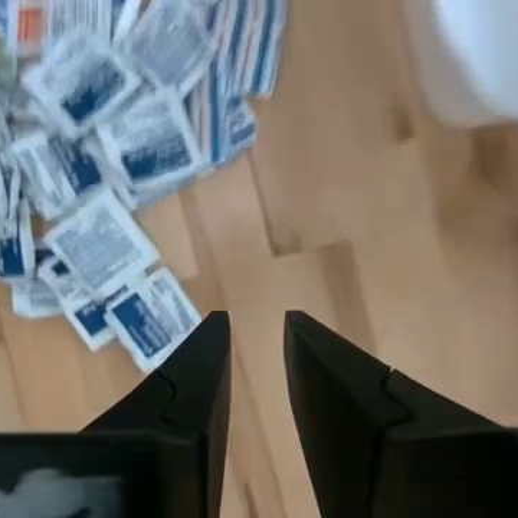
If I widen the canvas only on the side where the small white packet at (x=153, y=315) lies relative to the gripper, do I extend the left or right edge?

left

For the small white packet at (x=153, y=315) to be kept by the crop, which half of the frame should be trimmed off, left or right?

right

